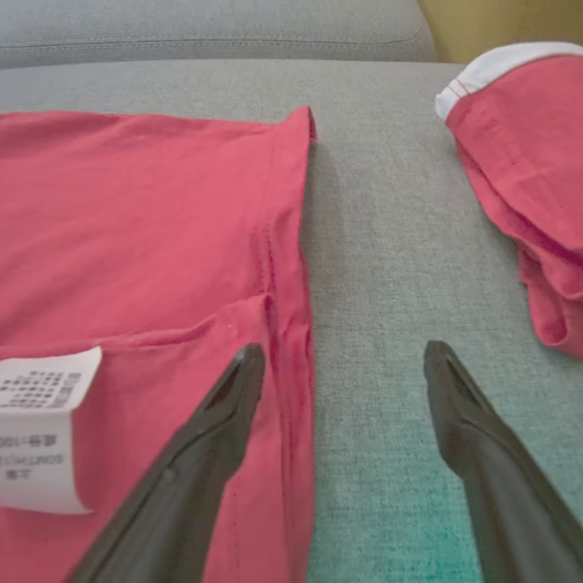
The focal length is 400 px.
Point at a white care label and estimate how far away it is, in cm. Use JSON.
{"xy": [8, 423], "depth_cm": 8.8}
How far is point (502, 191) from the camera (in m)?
0.170
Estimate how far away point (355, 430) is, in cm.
12.1
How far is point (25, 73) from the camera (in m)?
0.256
